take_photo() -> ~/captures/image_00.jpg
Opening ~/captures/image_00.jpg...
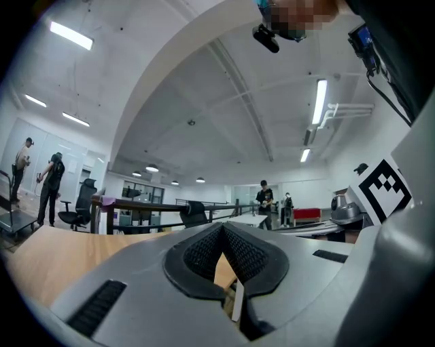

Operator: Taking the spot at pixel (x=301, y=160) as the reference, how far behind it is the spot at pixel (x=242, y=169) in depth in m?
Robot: 1.56
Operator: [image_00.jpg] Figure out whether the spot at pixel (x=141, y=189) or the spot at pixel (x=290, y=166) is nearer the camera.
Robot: spot at pixel (x=290, y=166)
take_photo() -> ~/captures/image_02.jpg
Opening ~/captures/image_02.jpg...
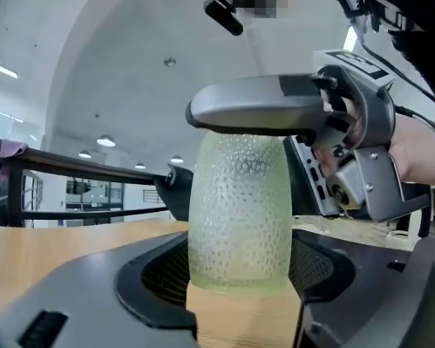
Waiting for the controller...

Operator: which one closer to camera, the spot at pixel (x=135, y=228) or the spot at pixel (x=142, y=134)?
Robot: spot at pixel (x=135, y=228)
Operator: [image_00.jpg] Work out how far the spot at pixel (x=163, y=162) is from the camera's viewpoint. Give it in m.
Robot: 5.16
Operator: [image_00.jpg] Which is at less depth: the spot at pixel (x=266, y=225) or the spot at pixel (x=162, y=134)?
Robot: spot at pixel (x=266, y=225)
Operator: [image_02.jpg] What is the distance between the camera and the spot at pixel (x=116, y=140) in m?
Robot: 4.49
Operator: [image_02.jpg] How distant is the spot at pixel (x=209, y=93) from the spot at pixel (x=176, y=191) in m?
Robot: 0.83
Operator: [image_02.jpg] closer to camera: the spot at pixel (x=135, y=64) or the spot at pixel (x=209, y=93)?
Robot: spot at pixel (x=209, y=93)
